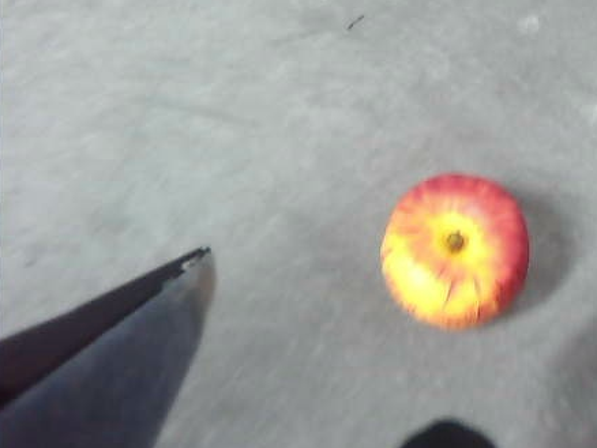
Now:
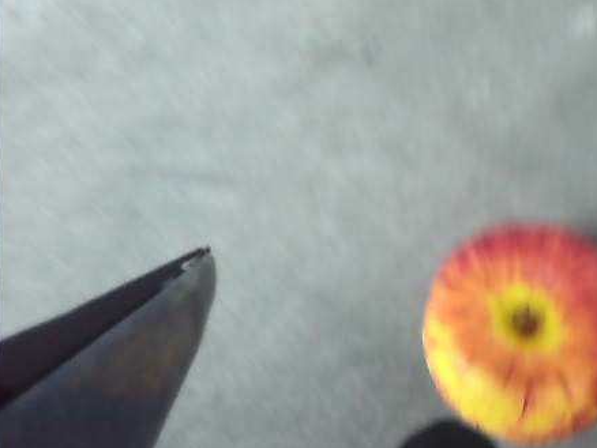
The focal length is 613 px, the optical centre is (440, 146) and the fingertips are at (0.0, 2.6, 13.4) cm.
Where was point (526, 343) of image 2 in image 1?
[454, 255]
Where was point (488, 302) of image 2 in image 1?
[432, 225]
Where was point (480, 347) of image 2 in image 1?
[422, 255]
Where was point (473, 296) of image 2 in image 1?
[422, 219]
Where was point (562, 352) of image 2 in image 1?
[478, 263]
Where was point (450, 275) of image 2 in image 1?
[406, 204]
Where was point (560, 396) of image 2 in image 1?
[473, 293]
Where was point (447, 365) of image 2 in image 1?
[398, 265]
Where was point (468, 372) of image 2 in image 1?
[412, 270]
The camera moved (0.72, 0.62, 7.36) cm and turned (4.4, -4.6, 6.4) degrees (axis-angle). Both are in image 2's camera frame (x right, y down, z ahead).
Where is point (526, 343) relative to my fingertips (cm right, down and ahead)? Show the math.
In image 1: (454, 255)
Lens distortion: small
Corrected for the turn = (454, 255) rotated by (-4.4, 4.6, -6.4) degrees = (519, 300)
Parallax in y = 300 - 343 = -43 px
Pixels from centre = 300 - 146 = 154 px
Depth = (focal length · move down - pixels from centre · move ahead) / parallax = (613 · 0.62 - 154 · 7.36) / (-43) = (380.06 - 1133.44) / (-43) = -753.38 / (-43) = 17.5 cm
Right of the camera = (x - centre x) · depth / focal length = (526 - 440) · 17.5 / 613 = 2.5 cm
Down from the camera = (y - centre y) · depth / focal length = (343 - 146) · 17.5 / 613 = 5.6 cm
Offset = (right, down, depth) - fingertips = (2.5, 5.6, 17.5) - (0.0, 2.6, 13.4) = (2.5, 3.0, 4.1) cm
Between the fingers? no
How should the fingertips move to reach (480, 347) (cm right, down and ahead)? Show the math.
In image 1: (422, 255)
Lens distortion: small
Corrected for the turn = (422, 255) rotated by (-4.4, 4.6, -6.4) degrees = (486, 303)
Parallax in y = 303 - 347 = -44 px
Pixels from centre = 303 - 146 = 157 px
Depth = (focal length · move down - pixels from centre · move ahead) / parallax = (613 · 0.62 - 157 · 7.36) / (-44) = (380.06 - 1155.52) / (-44) = -775.46 / (-44) = 17.6 cm
Right of the camera = (x - centre x) · depth / focal length = (480 - 440) · 17.6 / 613 = 1.1 cm
Down from the camera = (y - centre y) · depth / focal length = (347 - 146) · 17.6 / 613 = 5.8 cm
Offset = (right, down, depth) - fingertips = (1.1, 5.8, 17.6) - (0.0, 2.6, 13.4) = (1.1, 3.2, 4.2) cm
Between the fingers? no
